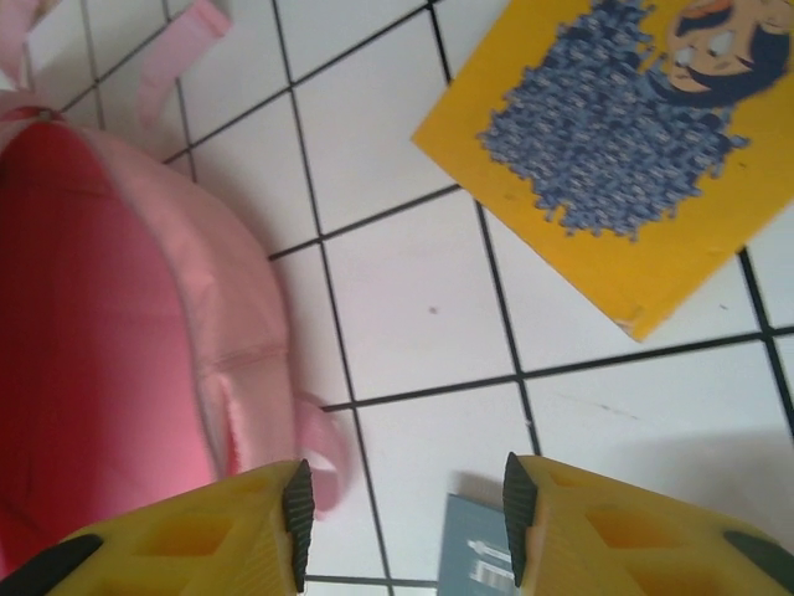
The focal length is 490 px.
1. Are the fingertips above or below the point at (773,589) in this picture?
above
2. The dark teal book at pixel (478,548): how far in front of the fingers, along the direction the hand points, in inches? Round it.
4
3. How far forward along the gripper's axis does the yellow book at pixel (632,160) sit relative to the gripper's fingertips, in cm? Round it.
14
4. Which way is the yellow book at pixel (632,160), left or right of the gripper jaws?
right
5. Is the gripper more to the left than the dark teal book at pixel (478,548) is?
yes
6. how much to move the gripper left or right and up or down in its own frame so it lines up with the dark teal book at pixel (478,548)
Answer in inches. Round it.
right 1 / down 5
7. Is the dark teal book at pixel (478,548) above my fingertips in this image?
no
